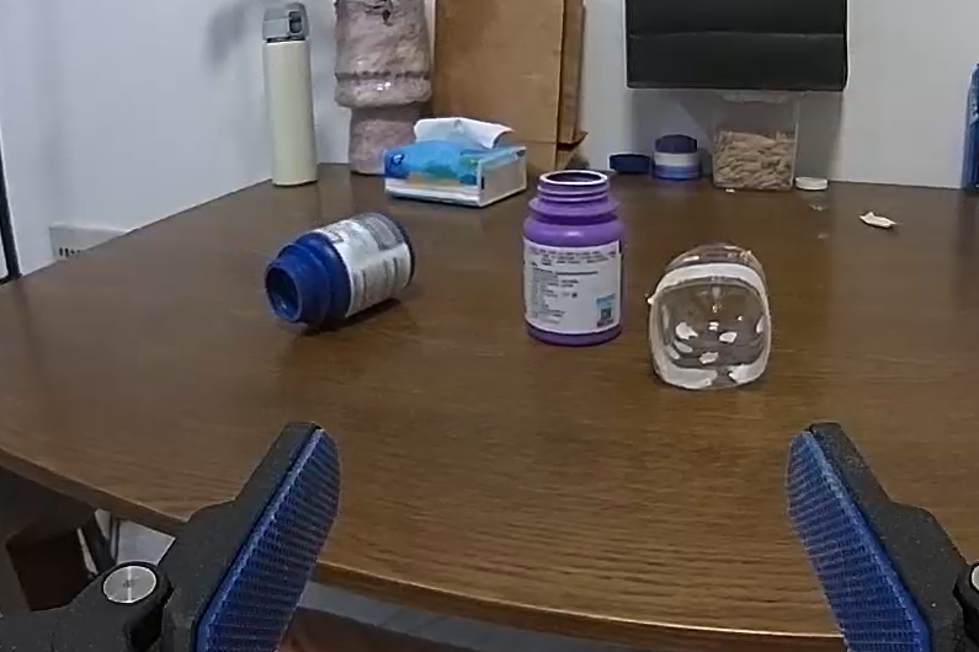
Suppose wrapping paper unrolled sideways across the frame reached the blue bottle at (339, 284) first and the upright purple bottle at (570, 260) second. Which edge, left or right, did it start at?
1. left
2. right
=> 1
To drag a cursor across this photo from the blue bottle at (339, 284) to the upright purple bottle at (570, 260), which way would you move the mouse, right or left?
1. left
2. right
=> 2
